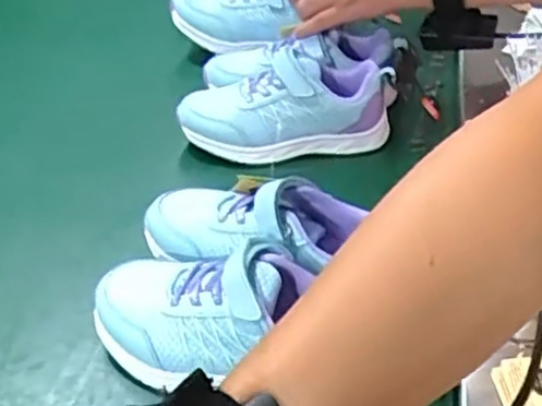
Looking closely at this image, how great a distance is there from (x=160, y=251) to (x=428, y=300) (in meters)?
0.318

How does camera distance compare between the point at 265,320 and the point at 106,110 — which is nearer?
the point at 265,320

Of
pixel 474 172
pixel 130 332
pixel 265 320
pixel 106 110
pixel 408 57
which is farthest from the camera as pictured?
pixel 106 110

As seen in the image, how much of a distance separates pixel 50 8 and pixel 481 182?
0.975 metres

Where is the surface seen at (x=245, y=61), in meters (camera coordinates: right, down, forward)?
(-0.025, -0.141, 0.742)

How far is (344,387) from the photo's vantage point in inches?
9.66

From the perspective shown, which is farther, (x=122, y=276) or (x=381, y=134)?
(x=381, y=134)

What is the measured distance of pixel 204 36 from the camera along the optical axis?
2.633 ft

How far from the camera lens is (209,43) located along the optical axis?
2.637 feet

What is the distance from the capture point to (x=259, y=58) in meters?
0.743

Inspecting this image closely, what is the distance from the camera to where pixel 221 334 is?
0.438m

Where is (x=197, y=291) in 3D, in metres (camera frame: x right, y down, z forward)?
(-0.044, 0.054, 0.457)

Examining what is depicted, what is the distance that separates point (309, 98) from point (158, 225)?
0.610 feet

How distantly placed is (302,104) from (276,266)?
235 mm

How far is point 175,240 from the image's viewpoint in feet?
1.751

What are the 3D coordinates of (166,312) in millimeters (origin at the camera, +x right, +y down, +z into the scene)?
(-63, 67, 458)

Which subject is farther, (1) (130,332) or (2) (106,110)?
(2) (106,110)

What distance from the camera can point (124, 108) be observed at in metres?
1.087

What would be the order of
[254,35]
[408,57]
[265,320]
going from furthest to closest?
[254,35]
[408,57]
[265,320]

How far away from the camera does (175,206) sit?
543 mm

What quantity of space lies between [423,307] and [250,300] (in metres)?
0.186

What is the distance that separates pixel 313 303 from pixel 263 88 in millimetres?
419

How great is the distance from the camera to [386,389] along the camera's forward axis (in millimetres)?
253
